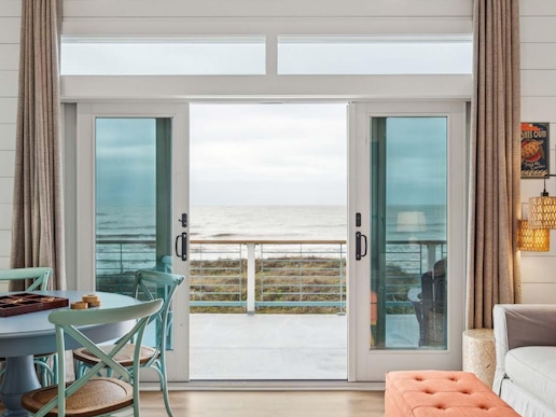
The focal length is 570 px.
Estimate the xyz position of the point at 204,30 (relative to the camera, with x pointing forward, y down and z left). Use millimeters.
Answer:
(4051, -1266, 526)

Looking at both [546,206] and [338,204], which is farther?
[338,204]

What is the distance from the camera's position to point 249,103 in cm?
432

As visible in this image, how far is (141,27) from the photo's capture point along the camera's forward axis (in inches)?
160

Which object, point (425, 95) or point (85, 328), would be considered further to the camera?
point (425, 95)

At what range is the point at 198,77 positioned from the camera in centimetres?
403

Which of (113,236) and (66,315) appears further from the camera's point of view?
(113,236)

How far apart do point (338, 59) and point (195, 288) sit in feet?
19.2

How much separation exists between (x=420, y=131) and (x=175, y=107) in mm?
1820

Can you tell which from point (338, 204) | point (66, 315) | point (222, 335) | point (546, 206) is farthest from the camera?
point (338, 204)

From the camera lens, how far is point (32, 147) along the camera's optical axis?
12.8 ft

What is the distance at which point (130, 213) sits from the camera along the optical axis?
13.8ft

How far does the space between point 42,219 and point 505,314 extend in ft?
9.99

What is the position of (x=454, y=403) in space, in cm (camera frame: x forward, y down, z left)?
(266, 91, -82)

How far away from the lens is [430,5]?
406 centimetres

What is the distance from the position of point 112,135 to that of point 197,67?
80 cm

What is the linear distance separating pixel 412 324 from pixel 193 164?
7.86 meters

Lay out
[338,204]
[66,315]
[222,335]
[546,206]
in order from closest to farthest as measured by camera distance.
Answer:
[66,315], [546,206], [222,335], [338,204]

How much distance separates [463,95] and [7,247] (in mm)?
3442

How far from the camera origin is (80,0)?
159 inches

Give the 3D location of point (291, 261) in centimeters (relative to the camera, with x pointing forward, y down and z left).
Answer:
(870, 80, -20)

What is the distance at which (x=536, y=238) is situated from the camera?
3.81m

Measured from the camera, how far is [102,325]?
2.50m
